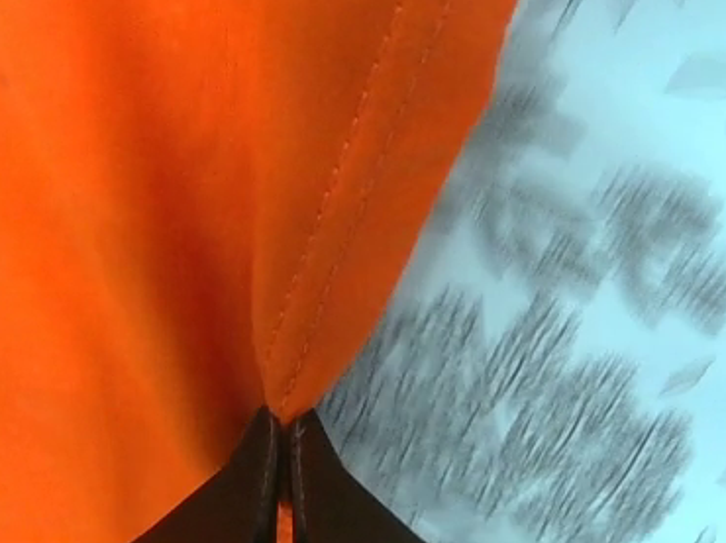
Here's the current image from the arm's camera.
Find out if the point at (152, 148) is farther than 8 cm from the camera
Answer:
yes
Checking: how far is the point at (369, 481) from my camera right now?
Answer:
~15.5 cm
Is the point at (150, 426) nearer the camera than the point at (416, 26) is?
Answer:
no
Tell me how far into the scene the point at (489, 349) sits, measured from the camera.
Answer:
~13.9 cm
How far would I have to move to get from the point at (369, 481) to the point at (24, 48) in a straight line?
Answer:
~10.2 cm
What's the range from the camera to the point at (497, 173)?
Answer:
~12.4 cm
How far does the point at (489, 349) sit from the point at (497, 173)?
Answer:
~3.3 cm
